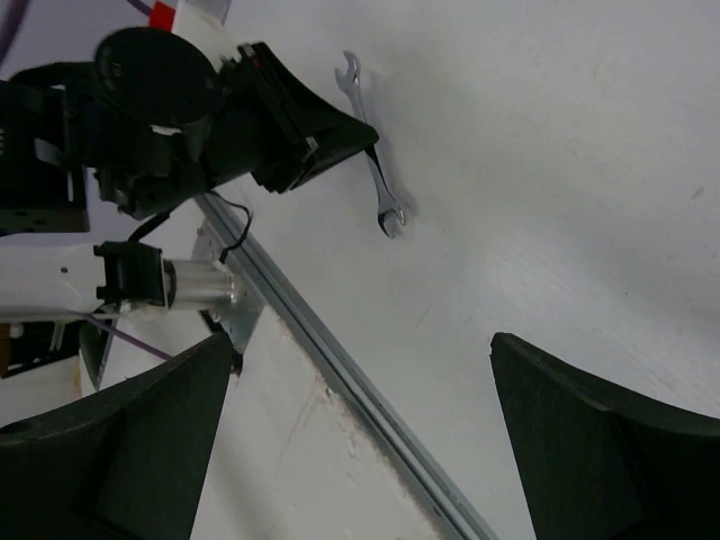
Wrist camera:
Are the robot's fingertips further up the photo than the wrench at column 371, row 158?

No.

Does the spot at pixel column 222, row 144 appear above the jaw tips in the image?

Yes.

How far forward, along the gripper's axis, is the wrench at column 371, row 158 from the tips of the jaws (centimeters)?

Approximately 26.4cm.

